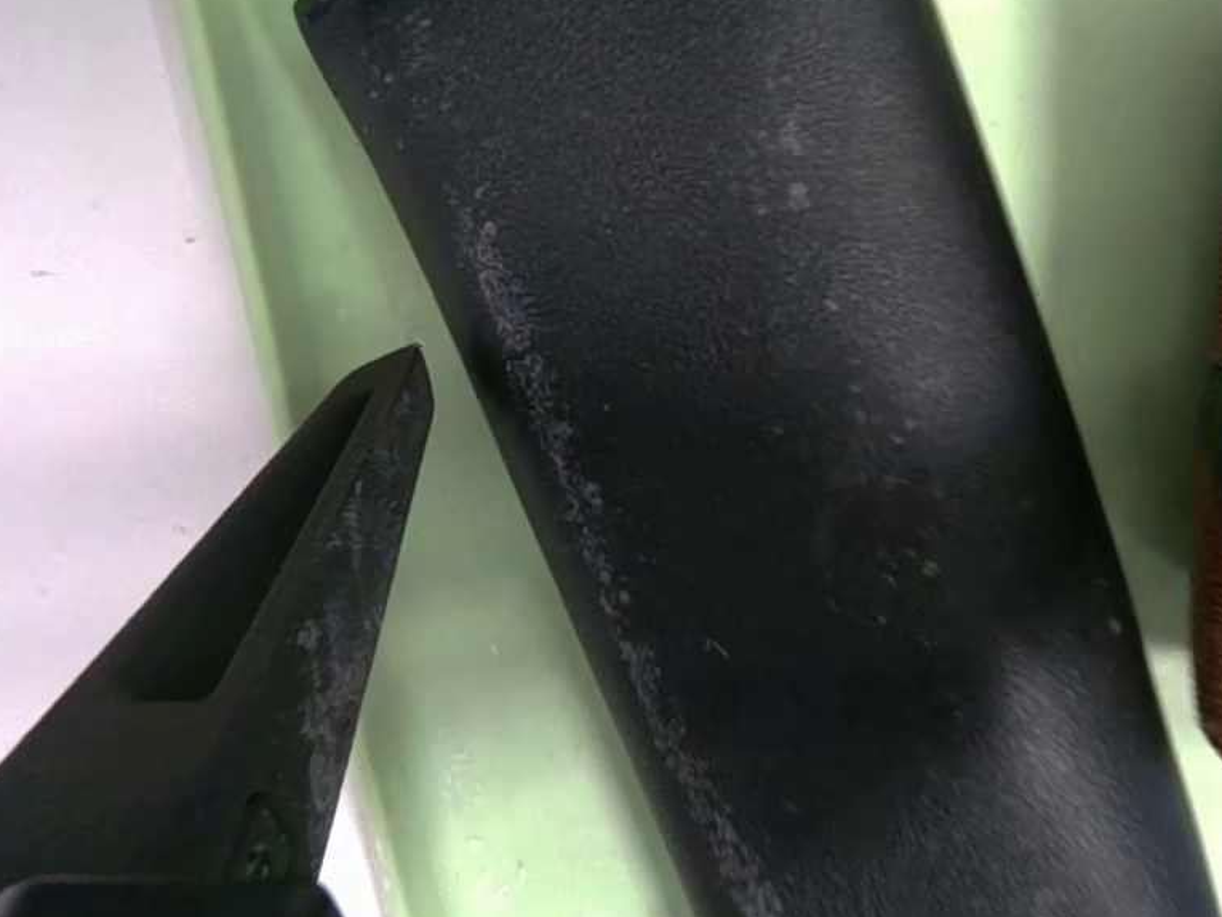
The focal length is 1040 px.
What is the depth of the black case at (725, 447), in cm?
13.1
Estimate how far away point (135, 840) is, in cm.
6.3
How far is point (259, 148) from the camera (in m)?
0.148
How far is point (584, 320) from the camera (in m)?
0.122
